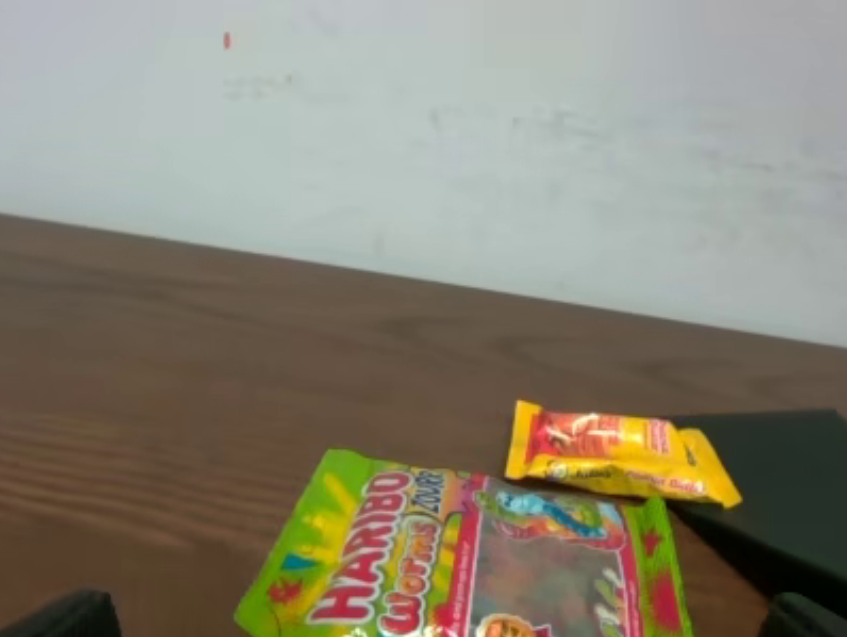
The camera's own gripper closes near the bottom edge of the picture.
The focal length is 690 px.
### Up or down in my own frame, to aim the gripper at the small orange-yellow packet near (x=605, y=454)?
For pointing at the small orange-yellow packet near (x=605, y=454), the required vertical shift in the tool frame is down.

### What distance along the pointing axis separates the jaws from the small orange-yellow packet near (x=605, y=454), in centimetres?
Depth-wise, along the approach, the small orange-yellow packet near (x=605, y=454) lies in front of the fingers by 25.0 centimetres.

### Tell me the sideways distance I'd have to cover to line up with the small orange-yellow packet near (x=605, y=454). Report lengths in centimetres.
Centering the tool tip on the small orange-yellow packet near (x=605, y=454) calls for a sideways translation of 9.4 centimetres to the right.

